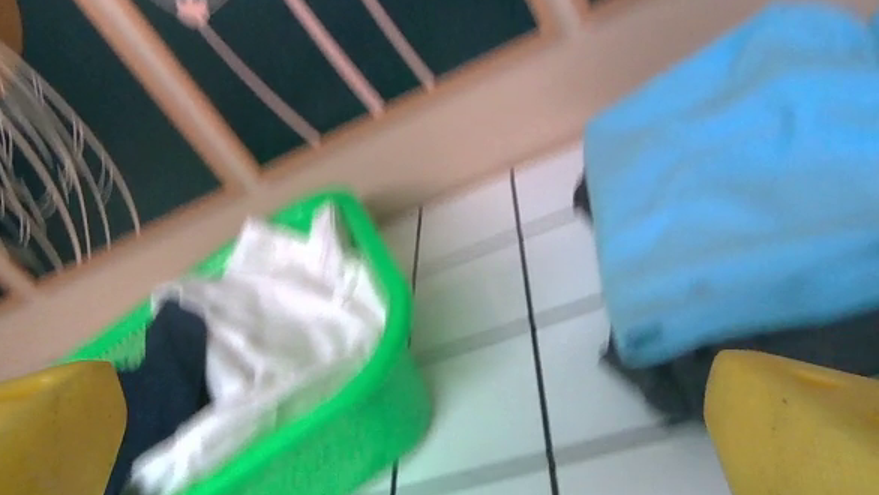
What left/right and up/down correction puts the basket located at <297, 471> dead ahead of the jaws?
5.8 centimeters to the left, 22.2 centimeters down
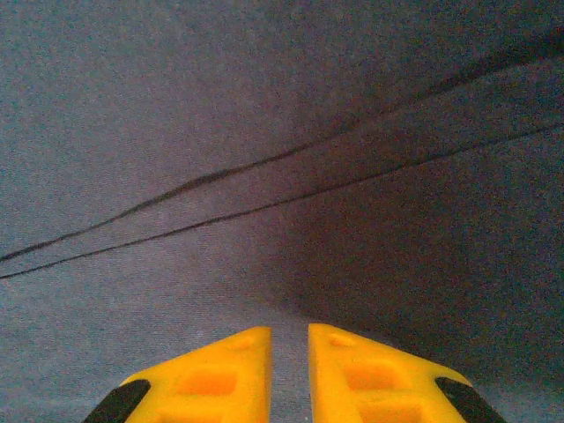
What left/right and up/down correction puts the dark grey cloth located at <408, 231> dead ahead of the jaws?
3.2 centimeters to the right, 2.6 centimeters up
